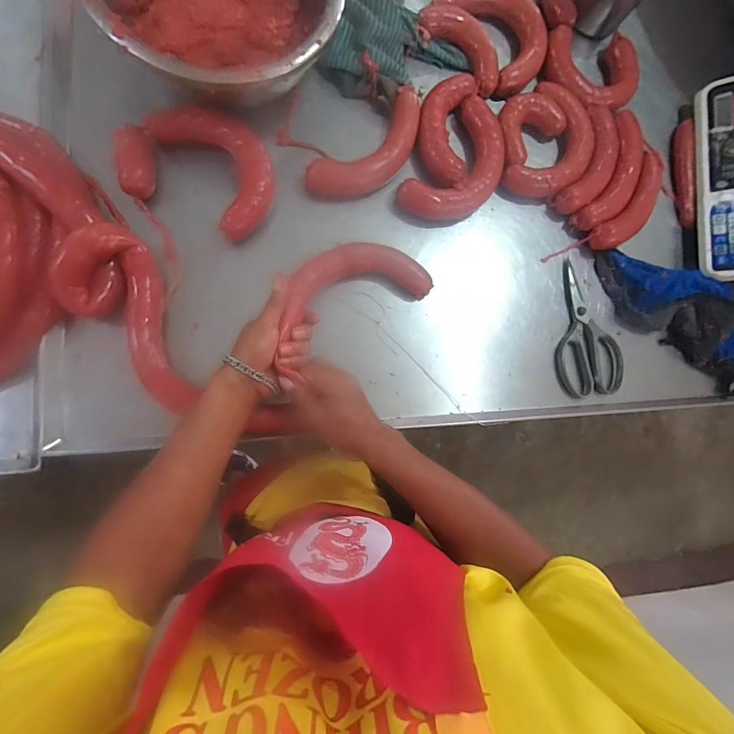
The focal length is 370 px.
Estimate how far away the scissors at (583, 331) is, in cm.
54.4
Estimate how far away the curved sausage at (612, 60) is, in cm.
58.0
